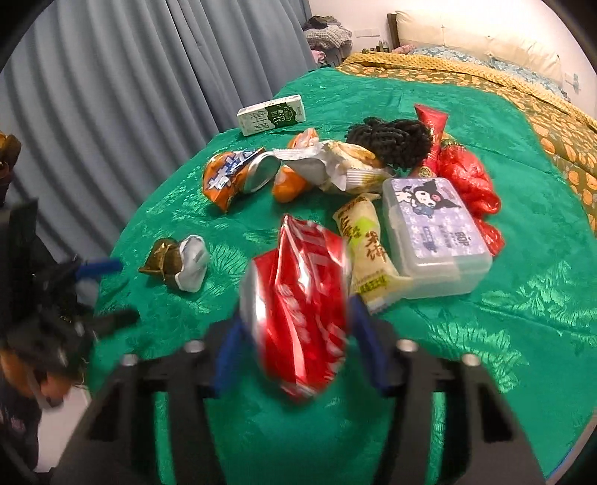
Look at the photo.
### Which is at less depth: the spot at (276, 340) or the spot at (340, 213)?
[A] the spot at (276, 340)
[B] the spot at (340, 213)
A

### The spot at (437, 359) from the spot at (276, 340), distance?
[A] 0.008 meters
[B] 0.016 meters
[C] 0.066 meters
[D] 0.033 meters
C

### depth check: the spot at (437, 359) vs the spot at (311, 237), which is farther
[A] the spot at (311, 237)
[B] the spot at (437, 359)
A

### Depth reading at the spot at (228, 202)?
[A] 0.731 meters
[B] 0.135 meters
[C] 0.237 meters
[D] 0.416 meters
C

